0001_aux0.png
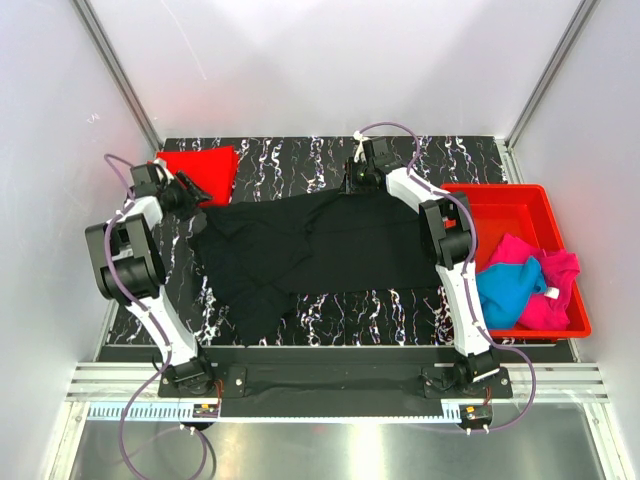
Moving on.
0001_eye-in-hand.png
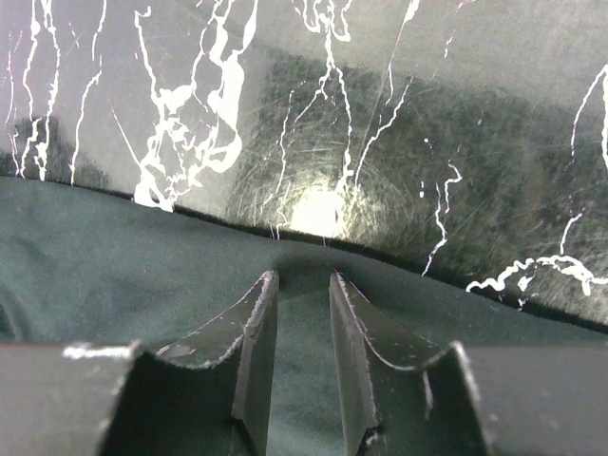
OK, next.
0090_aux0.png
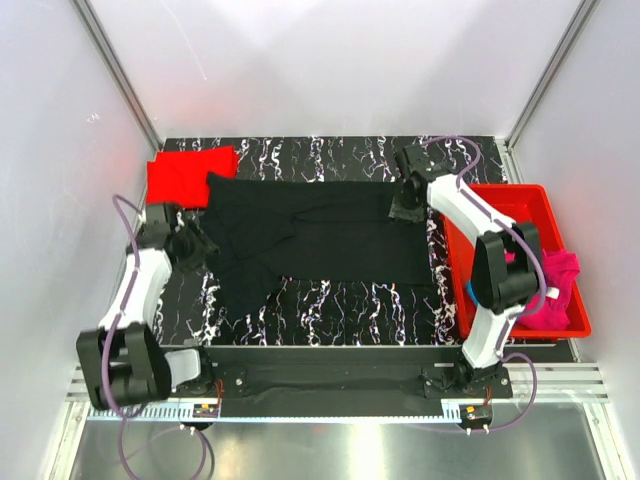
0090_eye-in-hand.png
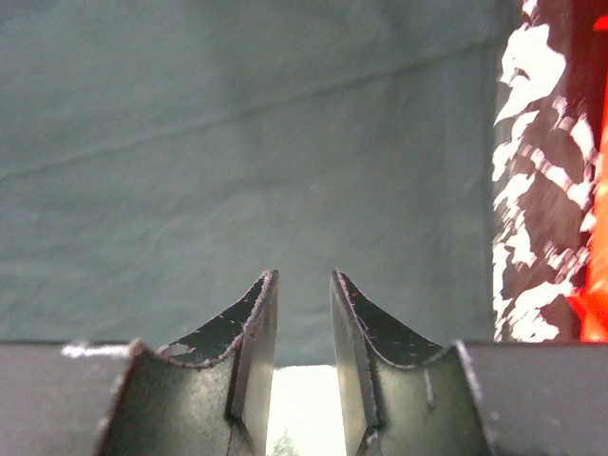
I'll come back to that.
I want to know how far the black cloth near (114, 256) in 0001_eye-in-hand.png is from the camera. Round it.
20 cm
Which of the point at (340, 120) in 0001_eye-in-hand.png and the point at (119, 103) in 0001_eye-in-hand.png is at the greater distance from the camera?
the point at (119, 103) in 0001_eye-in-hand.png
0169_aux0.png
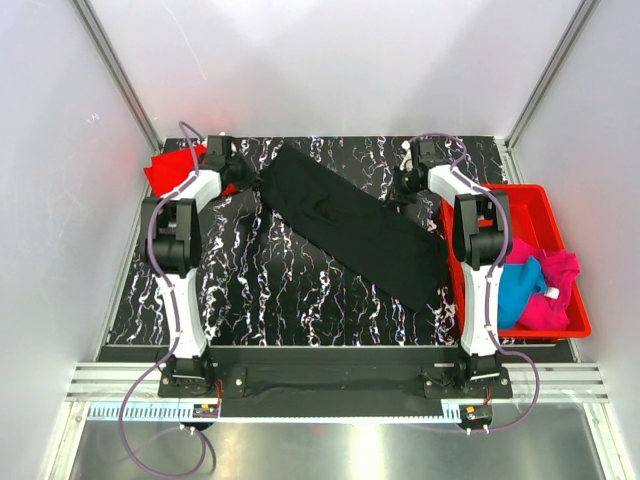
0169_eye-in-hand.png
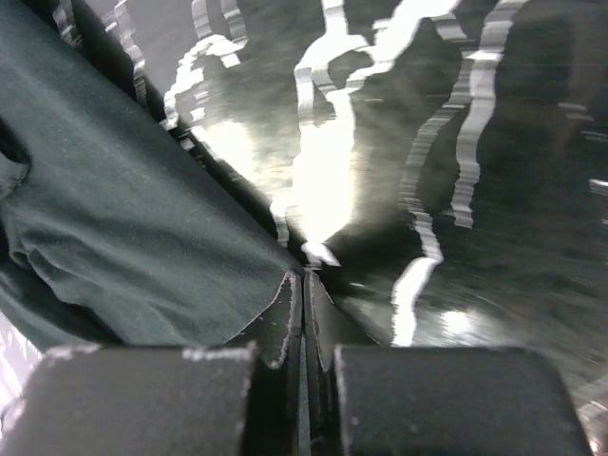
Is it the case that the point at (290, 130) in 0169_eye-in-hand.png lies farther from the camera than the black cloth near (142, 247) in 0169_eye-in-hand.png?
nope
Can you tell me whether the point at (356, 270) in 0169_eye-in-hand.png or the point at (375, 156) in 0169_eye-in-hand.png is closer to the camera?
the point at (375, 156) in 0169_eye-in-hand.png
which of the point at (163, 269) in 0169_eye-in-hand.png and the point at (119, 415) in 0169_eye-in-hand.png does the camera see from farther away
the point at (163, 269) in 0169_eye-in-hand.png
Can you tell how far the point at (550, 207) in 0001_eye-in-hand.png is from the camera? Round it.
12 cm
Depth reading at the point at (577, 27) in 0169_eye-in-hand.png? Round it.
9 cm
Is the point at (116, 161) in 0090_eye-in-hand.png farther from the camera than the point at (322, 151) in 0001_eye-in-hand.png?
yep
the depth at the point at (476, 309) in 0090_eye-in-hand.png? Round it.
25 cm
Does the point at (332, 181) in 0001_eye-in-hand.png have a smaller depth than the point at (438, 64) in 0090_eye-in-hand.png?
yep
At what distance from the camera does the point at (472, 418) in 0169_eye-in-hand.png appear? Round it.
3 cm
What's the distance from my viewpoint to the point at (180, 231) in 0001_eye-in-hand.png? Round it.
18 cm
